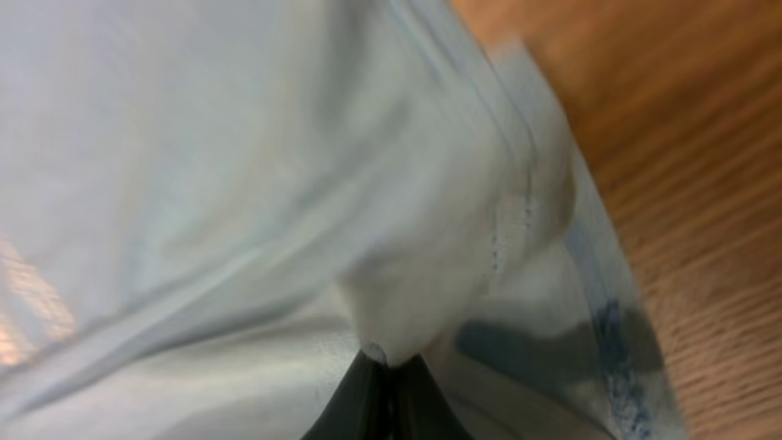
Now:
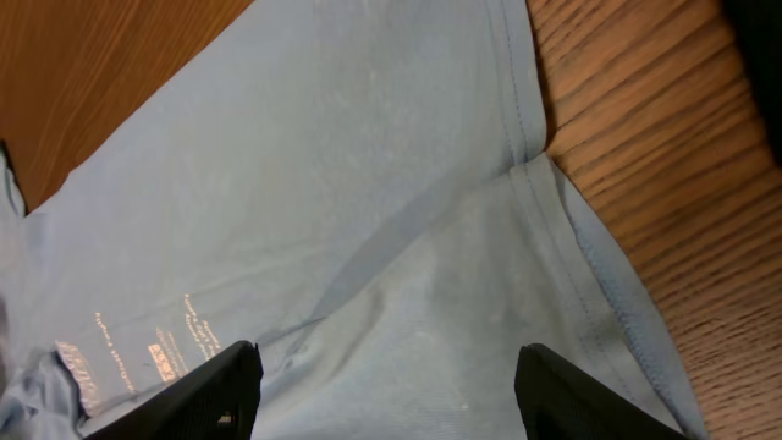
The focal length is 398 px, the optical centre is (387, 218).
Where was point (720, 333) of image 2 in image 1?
[732, 257]
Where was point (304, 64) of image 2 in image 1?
out of view
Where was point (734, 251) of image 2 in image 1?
[763, 137]
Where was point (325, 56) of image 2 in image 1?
out of view
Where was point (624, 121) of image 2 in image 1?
out of view
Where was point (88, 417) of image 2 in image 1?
out of view
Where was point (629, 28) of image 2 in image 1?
out of view
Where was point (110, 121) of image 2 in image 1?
out of view
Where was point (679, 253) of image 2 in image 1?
[684, 147]
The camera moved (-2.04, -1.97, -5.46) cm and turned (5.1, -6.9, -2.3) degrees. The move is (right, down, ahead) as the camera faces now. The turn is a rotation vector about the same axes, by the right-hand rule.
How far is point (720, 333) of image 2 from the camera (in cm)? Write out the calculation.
Match in image 1: (732, 257)
Lens distortion: small
With the camera's turn undone = (732, 257) rotated by (-5.1, 6.9, 2.3) degrees = (830, 317)
Disparity in x = 830 − 720 = 110 px
Pixels from centre = 830 − 387 = 443 px
Depth = (focal length × move right − pixels from centre × move ahead) ÷ disparity = (398 × (-2.04) − 443 × (-5.46)) ÷ 110 = (-811.92 − (-2418.78)) ÷ 110 = 1606.86 ÷ 110 = 14.6 cm
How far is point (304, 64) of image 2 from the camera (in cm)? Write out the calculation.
Match in image 1: out of view, so can't triangulate
Depth ≈ 20.4 cm
